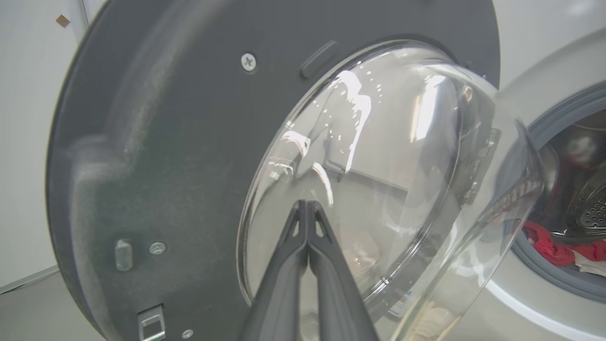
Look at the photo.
Prompt: How far into the scene is point (509, 43), counting from the camera? Give it in cm. No need to be exact.
Response: 30 cm.

Prompt: Is point (555, 224) nearer the camera than point (536, 67) is? True or false?
Response: False.

Prompt: Depth reading at point (498, 295)? Give it in cm. No need to be exact.
Response: 40 cm.

Prompt: Checking: how far is point (512, 278) from point (555, 224)? Give it in cm. No need to be exact.
Response: 11 cm.

Prompt: Quick one: depth of point (512, 278)? Give it in cm. No need to be exact.
Response: 39 cm.

Prompt: What is the depth value of point (542, 265)? Give it in cm. No need to be exact.
Response: 36 cm.

Prompt: How far does the camera sit from point (516, 314)? Give it in cm. No need to be exact.
Response: 39 cm.

